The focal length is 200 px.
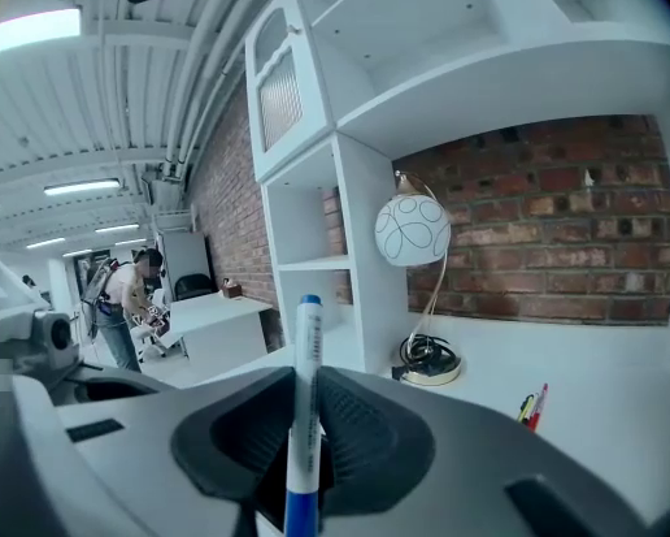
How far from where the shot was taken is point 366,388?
0.264ft

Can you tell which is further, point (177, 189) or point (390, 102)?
point (177, 189)

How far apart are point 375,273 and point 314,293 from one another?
0.923ft

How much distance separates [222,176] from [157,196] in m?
2.72

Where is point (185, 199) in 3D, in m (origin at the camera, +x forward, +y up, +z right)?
(3.115, 1.394, -2.935)

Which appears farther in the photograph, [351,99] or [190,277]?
[190,277]

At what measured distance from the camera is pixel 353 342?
21.64 inches

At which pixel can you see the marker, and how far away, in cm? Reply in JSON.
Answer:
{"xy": [304, 389], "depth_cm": 10.0}

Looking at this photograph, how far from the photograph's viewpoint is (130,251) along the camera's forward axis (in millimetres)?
2783

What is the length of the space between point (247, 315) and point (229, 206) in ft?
3.35

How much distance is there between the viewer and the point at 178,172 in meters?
2.12

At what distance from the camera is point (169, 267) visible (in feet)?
5.84

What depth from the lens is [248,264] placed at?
1.41 meters

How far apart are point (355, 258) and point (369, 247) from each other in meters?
0.05

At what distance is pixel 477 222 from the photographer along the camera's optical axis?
44.7cm

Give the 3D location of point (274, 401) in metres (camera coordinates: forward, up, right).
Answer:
(0.080, -0.064, -0.028)

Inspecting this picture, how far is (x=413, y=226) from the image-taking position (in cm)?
29.0

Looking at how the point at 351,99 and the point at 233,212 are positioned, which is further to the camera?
the point at 233,212
